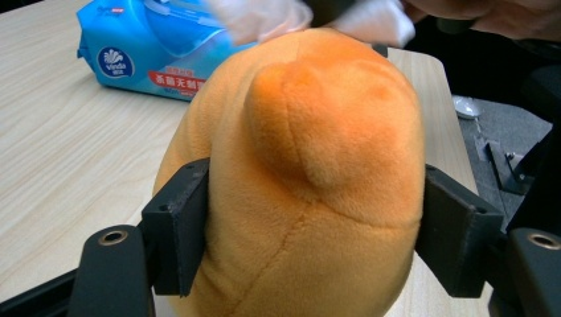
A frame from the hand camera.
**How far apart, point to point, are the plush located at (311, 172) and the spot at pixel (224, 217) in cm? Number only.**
2.6

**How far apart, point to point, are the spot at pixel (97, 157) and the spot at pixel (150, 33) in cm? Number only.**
11.0

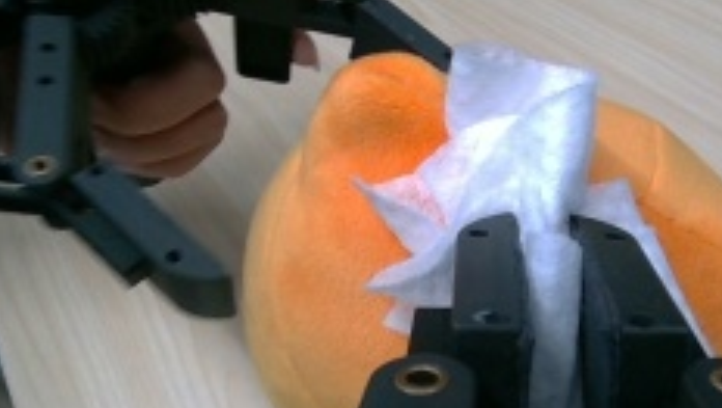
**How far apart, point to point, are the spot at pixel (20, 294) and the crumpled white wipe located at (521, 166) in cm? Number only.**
26.5

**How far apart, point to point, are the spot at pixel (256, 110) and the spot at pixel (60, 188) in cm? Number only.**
20.9

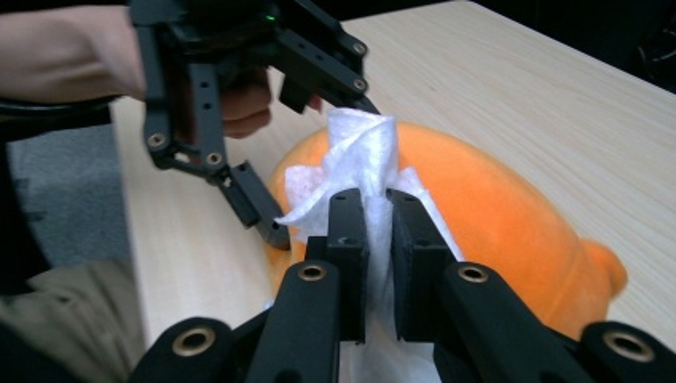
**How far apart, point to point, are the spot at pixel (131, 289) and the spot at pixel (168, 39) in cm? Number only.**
27.7

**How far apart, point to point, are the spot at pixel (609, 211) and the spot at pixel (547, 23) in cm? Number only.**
143.7

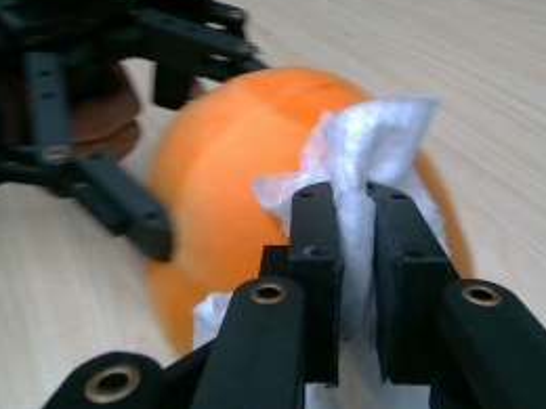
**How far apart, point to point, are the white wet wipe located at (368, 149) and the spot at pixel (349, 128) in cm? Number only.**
0.7

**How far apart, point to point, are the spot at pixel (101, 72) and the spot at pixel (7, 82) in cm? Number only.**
4.3

